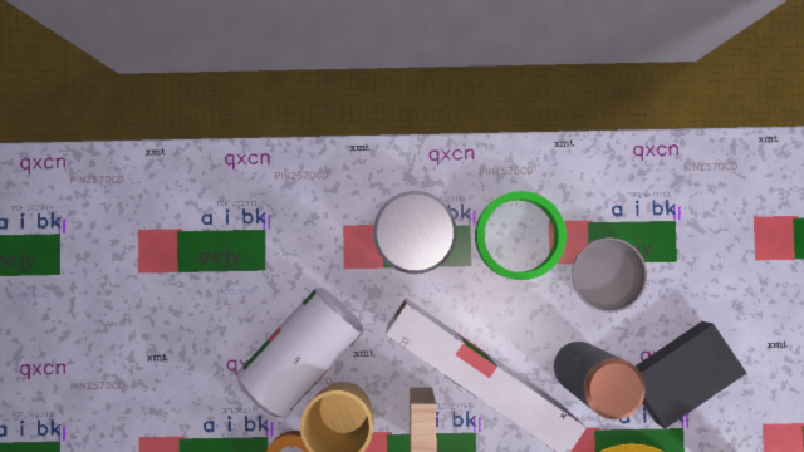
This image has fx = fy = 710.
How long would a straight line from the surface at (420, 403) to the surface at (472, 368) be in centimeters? 6
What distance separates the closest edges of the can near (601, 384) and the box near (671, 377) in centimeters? 2
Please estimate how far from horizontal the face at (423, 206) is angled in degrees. 0
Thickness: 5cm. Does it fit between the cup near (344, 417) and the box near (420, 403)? Nope.
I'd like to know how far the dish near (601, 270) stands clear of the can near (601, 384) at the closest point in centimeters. 4
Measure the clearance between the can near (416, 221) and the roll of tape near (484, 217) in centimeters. 2
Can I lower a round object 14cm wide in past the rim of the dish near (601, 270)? Nope.
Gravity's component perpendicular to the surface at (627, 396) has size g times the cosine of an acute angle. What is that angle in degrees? 0
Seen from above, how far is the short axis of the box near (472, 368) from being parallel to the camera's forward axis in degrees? 34
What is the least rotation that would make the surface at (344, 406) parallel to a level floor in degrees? 0
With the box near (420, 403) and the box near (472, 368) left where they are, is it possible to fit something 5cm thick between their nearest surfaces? Nope.
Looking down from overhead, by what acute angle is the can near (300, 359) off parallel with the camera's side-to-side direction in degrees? 47
